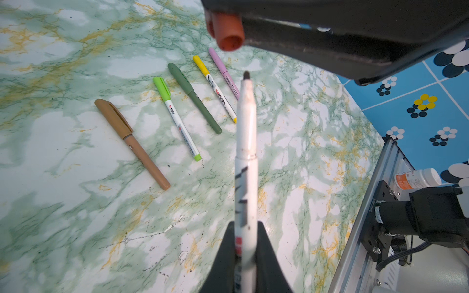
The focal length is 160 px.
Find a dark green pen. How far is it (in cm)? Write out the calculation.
Location: (175, 70)
Endpoints: (169, 63), (220, 133)
Apparent span = sqrt((220 - 169)^2 + (133 - 63)^2) = 87 px
True span: about 13.8 cm
Depth = focal length * true span / apparent span = 160 * 13.8 / 87 = 25.4 cm
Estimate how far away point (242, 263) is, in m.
0.06
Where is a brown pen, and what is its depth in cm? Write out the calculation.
Location: (108, 109)
Endpoints: (99, 98), (168, 187)
Apparent span = sqrt((168 - 99)^2 + (187 - 98)^2) = 113 px
True span: about 13.8 cm
Depth = focal length * true span / apparent span = 160 * 13.8 / 113 = 19.5 cm
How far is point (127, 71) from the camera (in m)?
0.25
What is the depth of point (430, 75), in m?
0.46
